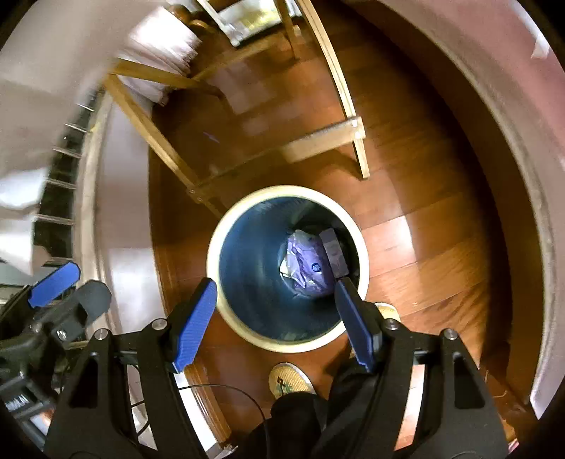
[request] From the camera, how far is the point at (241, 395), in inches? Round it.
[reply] approximately 24 in
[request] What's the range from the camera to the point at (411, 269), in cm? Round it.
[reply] approximately 48 cm
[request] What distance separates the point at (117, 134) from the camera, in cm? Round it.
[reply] approximately 62 cm
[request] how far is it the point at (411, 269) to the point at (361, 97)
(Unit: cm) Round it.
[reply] approximately 53 cm
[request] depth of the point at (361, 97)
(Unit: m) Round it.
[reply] approximately 0.57 m
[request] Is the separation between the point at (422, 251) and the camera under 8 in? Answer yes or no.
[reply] no
